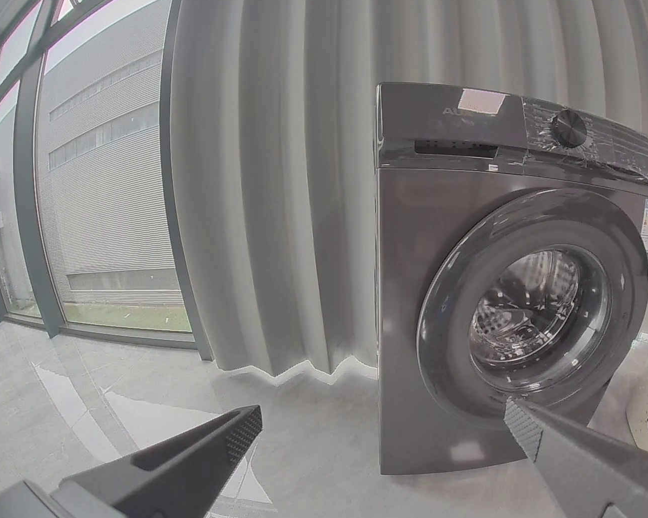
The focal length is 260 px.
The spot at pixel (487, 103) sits 0.29 m from the camera.
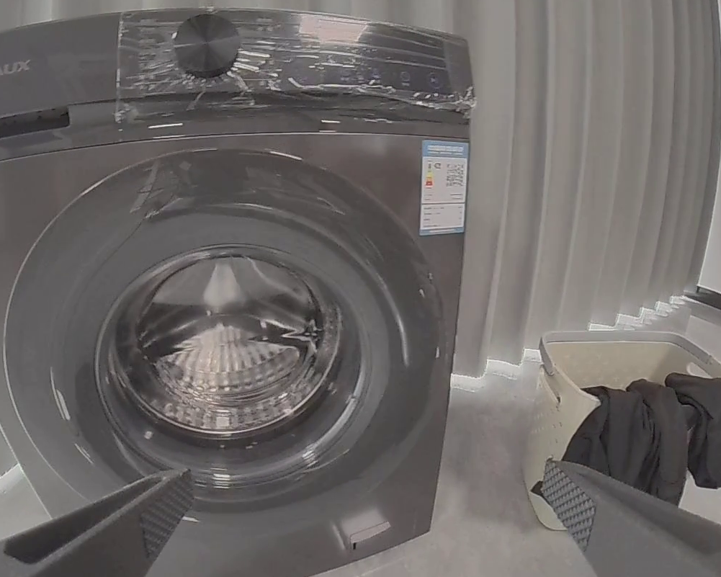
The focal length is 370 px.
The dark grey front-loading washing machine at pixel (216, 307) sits 0.41 m from the camera.
